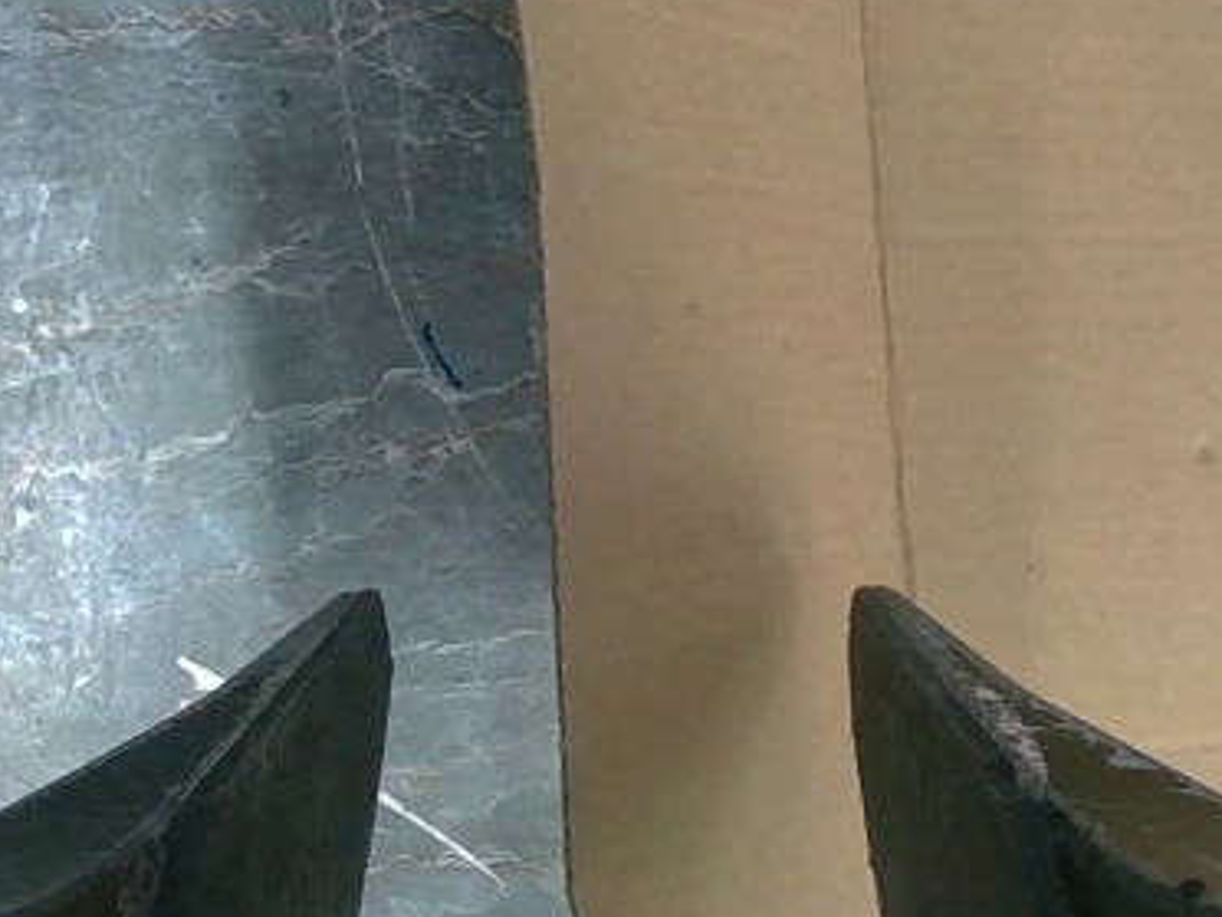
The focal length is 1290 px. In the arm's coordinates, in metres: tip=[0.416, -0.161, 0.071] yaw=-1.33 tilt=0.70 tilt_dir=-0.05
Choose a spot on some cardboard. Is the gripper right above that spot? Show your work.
Cardboard: pixel (1095, 123)
Spot straight below the gripper: (600, 617)
Offset right in the image ≈ 0.082 m
Offset up in the image ≈ 0.057 m
Image right, in the arm's axes = (cos(yaw), sin(yaw)) = (cos(-1.33), sin(-1.33)) = (0.238, -0.971)
Image up, in the arm's axes = (-sin(yaw), cos(yaw)) = (0.971, 0.238)
Move = offset right · image right + offset up · image up = 0.082 · (0.238, -0.971) + 0.057 · (0.971, 0.238) = (0.075, -0.066) m
New position = tip + move = (0.416, -0.161) + (0.075, -0.066) = (0.491, -0.227) m
Distance to move = √(0.075² + (-0.066)²) = 0.100 m
Lined up (within 0.02 m)? 0.100 ≥ 0.02, so no
